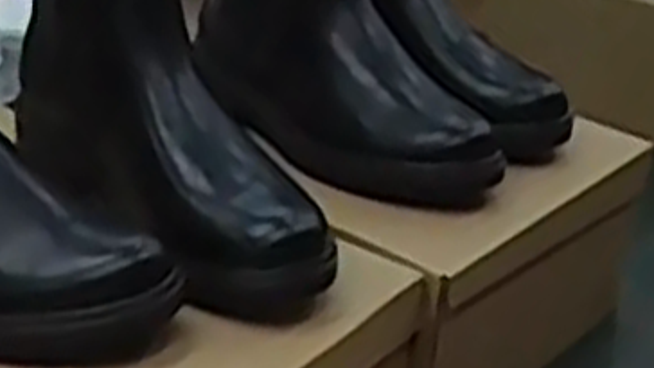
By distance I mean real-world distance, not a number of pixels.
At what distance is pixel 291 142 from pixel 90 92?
0.539 feet

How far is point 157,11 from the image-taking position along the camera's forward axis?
72.9 centimetres

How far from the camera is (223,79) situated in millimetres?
909

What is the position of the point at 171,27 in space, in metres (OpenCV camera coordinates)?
(-0.083, -0.084, 0.732)

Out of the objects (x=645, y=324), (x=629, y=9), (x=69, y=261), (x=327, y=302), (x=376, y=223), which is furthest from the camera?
(x=629, y=9)

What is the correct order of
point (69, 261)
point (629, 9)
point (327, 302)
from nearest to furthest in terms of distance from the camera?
point (69, 261)
point (327, 302)
point (629, 9)

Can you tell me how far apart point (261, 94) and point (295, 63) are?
36mm

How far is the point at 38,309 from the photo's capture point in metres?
0.633

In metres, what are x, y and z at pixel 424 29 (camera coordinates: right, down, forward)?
(0.064, -0.101, 0.893)

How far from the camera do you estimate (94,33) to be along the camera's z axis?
73.5cm

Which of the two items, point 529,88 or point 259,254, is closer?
point 259,254

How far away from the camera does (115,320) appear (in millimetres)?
636

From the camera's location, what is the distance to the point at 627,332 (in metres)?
0.945

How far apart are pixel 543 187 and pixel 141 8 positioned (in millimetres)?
282

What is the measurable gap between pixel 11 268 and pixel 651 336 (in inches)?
19.69

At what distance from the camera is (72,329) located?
63.4cm

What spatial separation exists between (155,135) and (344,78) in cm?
16.7

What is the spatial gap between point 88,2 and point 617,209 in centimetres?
39.9

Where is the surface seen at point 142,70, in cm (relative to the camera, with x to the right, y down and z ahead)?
(-9.7, -6.0, 72.1)

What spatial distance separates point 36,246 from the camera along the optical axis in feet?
2.131

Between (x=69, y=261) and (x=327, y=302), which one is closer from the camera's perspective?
(x=69, y=261)

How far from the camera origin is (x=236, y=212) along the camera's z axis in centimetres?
70.4
